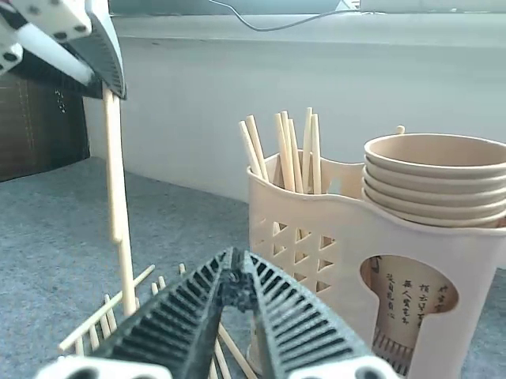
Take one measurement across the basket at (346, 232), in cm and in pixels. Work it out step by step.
Actual size ≈ 13.7 cm
Edge pixels: (250, 209), (479, 314)
Apparent size = √((479 − 250)² + (314 − 209)²) = 252 px
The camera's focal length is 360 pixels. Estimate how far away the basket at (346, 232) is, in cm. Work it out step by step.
Distance = focal length × actual size ÷ apparent size = 360 × 13.7 ÷ 252 = 19.6 cm
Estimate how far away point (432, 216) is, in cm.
17.0
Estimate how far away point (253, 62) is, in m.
0.507
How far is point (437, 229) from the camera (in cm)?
16.9
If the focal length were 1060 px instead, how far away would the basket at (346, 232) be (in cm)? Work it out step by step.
Distance = focal length × actual size ÷ apparent size = 1060 × 13.7 ÷ 252 = 57.6 cm
